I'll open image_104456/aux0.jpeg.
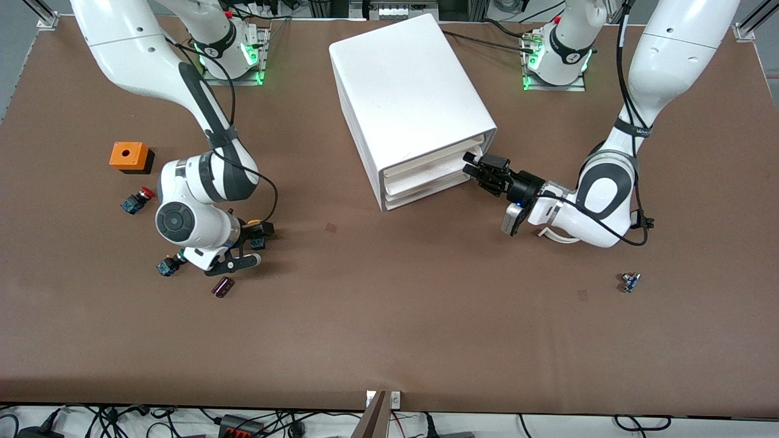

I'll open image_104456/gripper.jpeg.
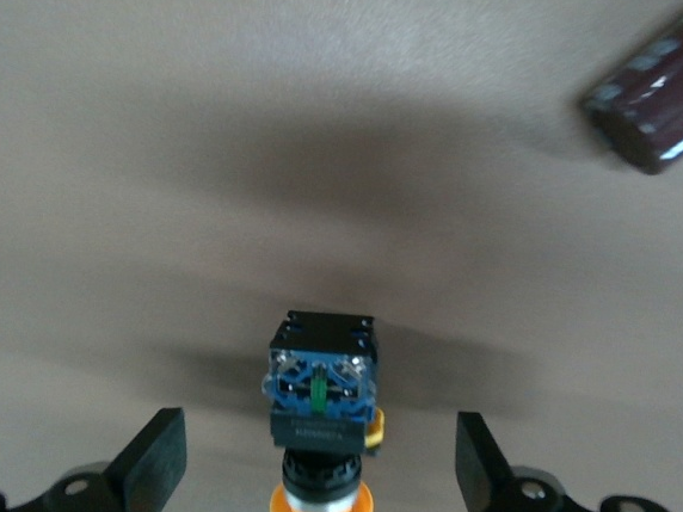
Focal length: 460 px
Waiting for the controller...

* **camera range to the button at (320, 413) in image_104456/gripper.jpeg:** 15.1 centimetres
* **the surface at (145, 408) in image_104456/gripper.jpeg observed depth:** 19.5 centimetres
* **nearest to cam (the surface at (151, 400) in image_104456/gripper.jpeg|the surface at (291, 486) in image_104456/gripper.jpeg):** The surface at (291, 486) in image_104456/gripper.jpeg
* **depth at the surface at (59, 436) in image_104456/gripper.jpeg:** 20.4 centimetres
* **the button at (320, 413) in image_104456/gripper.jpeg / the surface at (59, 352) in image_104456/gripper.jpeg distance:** 11.5 centimetres
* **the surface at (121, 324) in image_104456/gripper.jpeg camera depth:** 18.3 centimetres
